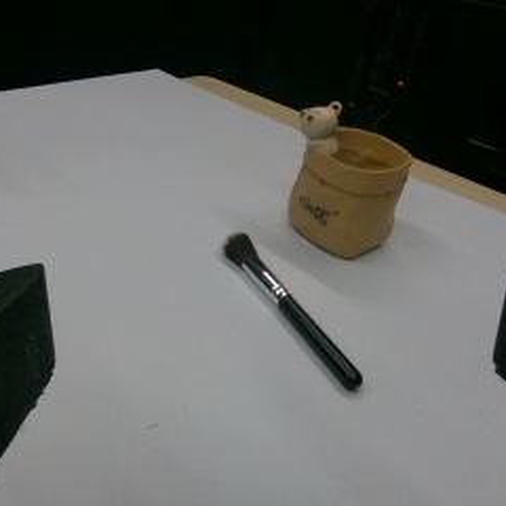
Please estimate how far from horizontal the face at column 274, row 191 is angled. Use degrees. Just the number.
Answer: 0
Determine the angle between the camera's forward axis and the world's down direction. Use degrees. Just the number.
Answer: 54
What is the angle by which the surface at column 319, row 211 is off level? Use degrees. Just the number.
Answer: 90
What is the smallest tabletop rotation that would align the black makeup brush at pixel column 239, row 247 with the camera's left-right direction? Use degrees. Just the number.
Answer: 58
